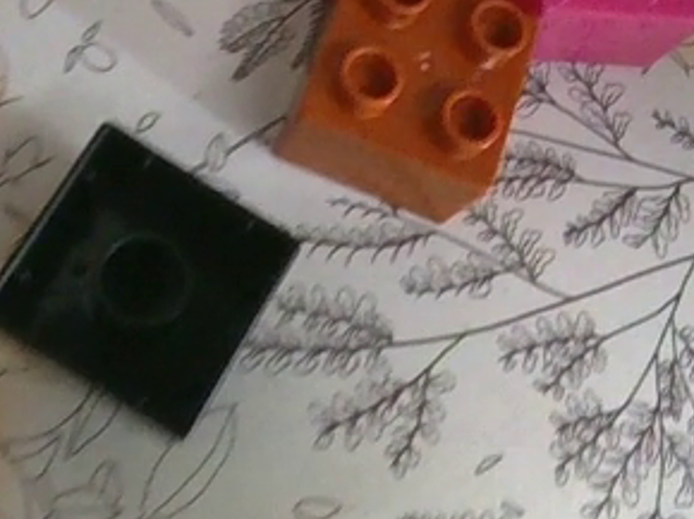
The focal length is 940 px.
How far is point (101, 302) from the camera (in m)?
0.122
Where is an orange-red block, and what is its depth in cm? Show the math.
Location: (419, 65)
Opposite edges: (319, 46), (508, 126)
Size in the image = sqrt((508 - 319)^2 + (126 - 46)^2) = 205 px
True size ≈ 3.0 cm
Depth = focal length * true size / size in the image = 940 * 3.0 / 205 = 13.8 cm
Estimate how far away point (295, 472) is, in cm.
14.4
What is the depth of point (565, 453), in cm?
15.3
